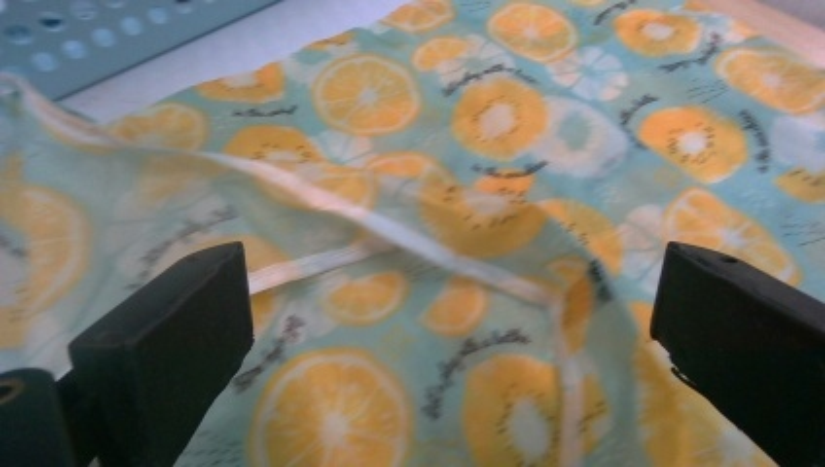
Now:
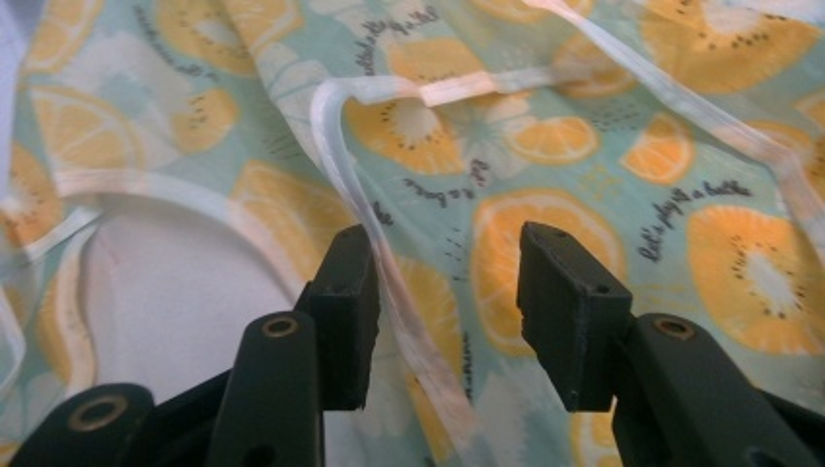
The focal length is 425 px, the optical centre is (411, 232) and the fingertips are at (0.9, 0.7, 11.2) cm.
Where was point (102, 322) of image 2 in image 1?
out of view
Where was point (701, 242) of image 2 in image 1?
[479, 395]
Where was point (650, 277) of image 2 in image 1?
[431, 434]
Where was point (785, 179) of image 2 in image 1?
[553, 324]
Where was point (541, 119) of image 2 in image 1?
[354, 278]
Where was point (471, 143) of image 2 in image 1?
[289, 299]
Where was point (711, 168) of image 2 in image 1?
[500, 317]
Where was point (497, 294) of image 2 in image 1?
[296, 460]
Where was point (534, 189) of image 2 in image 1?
[340, 348]
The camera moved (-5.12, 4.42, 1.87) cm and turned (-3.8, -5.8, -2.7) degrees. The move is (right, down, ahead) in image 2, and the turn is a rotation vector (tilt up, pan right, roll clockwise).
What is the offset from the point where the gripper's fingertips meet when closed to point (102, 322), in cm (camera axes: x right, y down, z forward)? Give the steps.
In image 1: out of view, so can't triangulate
Depth by eye ≈ 13.7 cm
Right of the camera = (x - centre x) * depth / focal length = (102 - 411) * 13.7 / 425 = -10.0 cm
Down from the camera = (y - centre y) * depth / focal length = (322 - 232) * 13.7 / 425 = 2.9 cm
Offset = (right, down, depth) - fingertips = (-10.0, 2.9, 13.7) - (0.9, 0.7, 11.2) = (-10.9, 2.2, 2.5) cm
Between the fingers? no
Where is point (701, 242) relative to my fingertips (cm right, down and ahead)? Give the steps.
In image 1: (479, 395)
Lens distortion: small
Corrected for the turn = (479, 395) rotated by (3.8, 5.8, 2.7) degrees = (515, 370)
Parallax in x = 515 - 701 = -186 px
Pixels from centre = 515 - 411 = 104 px
Depth = (focal length * move right - pixels from centre * move ahead) / parallax = (425 * (-5.12) - 104 * 1.87) / (-186) = (-2176 - 194.48) / (-186) = -2370.48 / (-186) = 12.7 cm
Right of the camera = (x - centre x) * depth / focal length = (701 - 411) * 12.7 / 425 = 8.7 cm
Down from the camera = (y - centre y) * depth / focal length = (242 - 232) * 12.7 / 425 = 0.3 cm
Offset = (right, down, depth) - fingertips = (8.7, 0.3, 12.7) - (0.9, 0.7, 11.2) = (7.8, -0.4, 1.5) cm
Between the fingers? no
